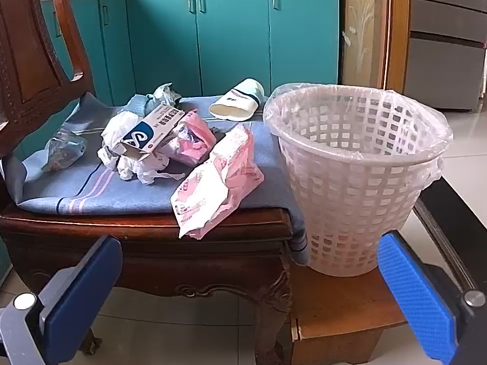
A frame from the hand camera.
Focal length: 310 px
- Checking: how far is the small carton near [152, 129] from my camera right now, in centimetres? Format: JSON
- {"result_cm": 37.3}
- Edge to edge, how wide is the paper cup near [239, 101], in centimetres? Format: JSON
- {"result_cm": 9.6}
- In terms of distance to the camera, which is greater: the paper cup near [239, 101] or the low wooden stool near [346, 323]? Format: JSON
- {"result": "paper cup"}
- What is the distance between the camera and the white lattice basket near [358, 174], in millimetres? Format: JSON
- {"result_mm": 338}
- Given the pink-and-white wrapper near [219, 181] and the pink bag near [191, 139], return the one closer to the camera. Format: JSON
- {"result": "pink-and-white wrapper"}
